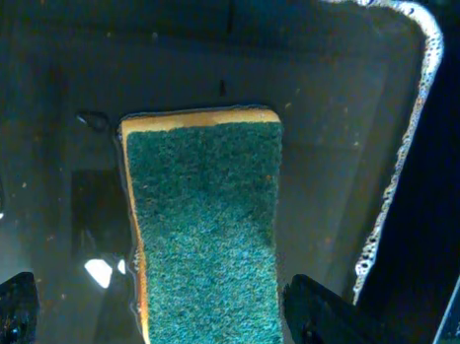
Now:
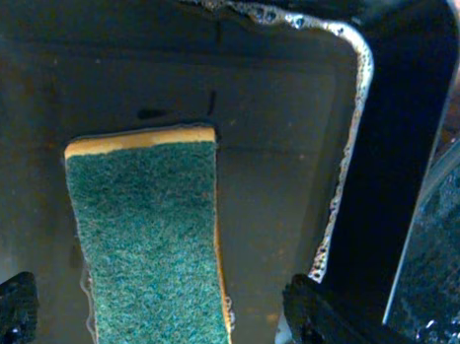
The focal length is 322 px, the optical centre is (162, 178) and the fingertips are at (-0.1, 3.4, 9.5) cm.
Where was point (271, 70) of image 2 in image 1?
[333, 53]
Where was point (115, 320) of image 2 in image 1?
[167, 303]
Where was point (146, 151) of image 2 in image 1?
[209, 130]
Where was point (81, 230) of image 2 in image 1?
[139, 209]
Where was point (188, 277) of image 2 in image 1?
[243, 262]
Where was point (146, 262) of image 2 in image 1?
[200, 245]
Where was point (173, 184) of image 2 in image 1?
[235, 166]
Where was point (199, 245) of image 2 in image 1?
[259, 230]
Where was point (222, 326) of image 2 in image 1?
[276, 313]
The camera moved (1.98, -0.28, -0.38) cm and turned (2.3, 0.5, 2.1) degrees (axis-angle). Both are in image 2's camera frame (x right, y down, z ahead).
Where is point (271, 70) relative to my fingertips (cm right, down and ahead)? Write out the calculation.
In image 1: (333, 53)
Lens distortion: small
With the camera's turn undone = (333, 53) rotated by (-2.3, -0.5, -2.1) degrees = (323, 62)
Parallax in x = 323 − 271 = 52 px
Pixels from centre = 323 − 162 = 161 px
Depth = (focal length × move right − pixels from centre × move ahead) / parallax = (322 × 1.98 − 161 × (-0.38)) / 52 = (637.56 − (-61.18)) / 52 = 698.74 / 52 = 13.4 cm
Right of the camera = (x − centre x) × depth / focal length = (271 − 162) × 13.4 / 322 = 4.5 cm
Down from the camera = (y − centre y) × depth / focal length = (70 − 178) × 13.4 / 322 = -4.5 cm
From the fingertips = (right, down, depth) − fingertips = (4.5, -4.5, 13.4) − (-0.1, 3.4, 9.5) = (4.6, -7.9, 3.9) cm
Is that point where the fingertips would close? no
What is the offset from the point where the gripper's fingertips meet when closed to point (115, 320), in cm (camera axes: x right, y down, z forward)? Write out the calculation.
In image 1: (167, 303)
Lens distortion: small
With the camera's turn undone = (167, 303) rotated by (-2.3, -0.5, -2.1) degrees = (169, 318)
Parallax in x = 169 − 115 = 54 px
Pixels from centre = 169 − 162 = 7 px
Depth = (focal length × move right − pixels from centre × move ahead) / parallax = (322 × 1.98 − 7 × (-0.38)) / 54 = (637.56 − (-2.66)) / 54 = 640.22 / 54 = 11.9 cm
Right of the camera = (x − centre x) × depth / focal length = (115 − 162) × 11.9 / 322 = -1.7 cm
Down from the camera = (y − centre y) × depth / focal length = (320 − 178) × 11.9 / 322 = 5.2 cm
From the fingertips = (right, down, depth) − fingertips = (-1.7, 5.2, 11.9) − (-0.1, 3.4, 9.5) = (-1.6, 1.8, 2.4) cm
Is that point where the fingertips would close? no
